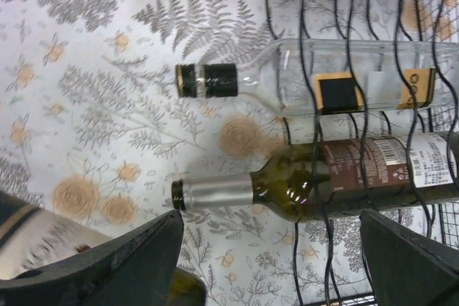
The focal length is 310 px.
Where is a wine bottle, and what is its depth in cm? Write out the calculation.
Pixel: (277, 187)
Opposite edges: (321, 142), (331, 216)
Apparent span = sqrt((331 - 321)^2 + (216 - 142)^2) = 75 px
Real span ≈ 6.6 cm
Depth = focal length * real span / apparent span = 310 * 6.6 / 75 = 27.3 cm
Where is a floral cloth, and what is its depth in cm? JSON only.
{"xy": [85, 134], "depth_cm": 30.6}
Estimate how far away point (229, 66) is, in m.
0.269
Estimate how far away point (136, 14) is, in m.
0.319
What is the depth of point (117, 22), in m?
0.315
